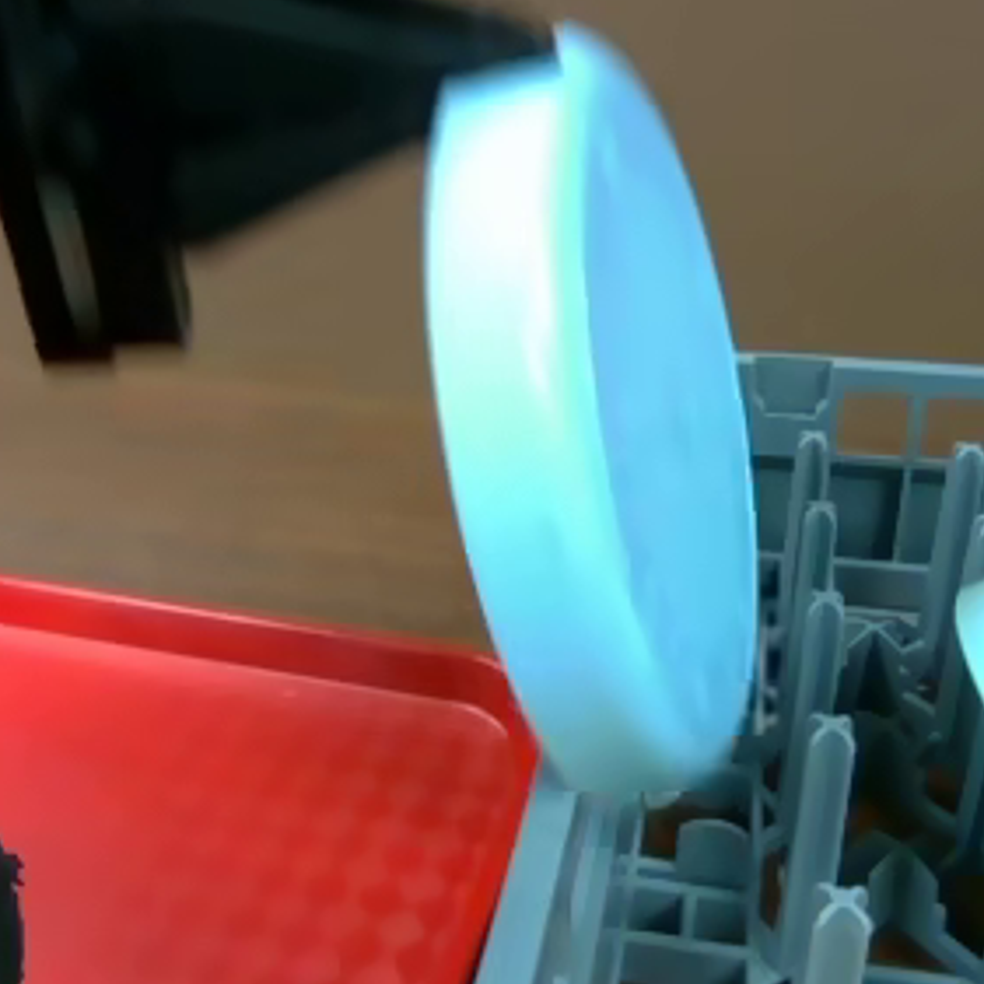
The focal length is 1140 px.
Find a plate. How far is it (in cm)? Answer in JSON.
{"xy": [583, 404], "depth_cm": 17.8}
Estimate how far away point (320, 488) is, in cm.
57.4
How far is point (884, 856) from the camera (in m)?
0.302
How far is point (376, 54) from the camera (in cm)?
19.7
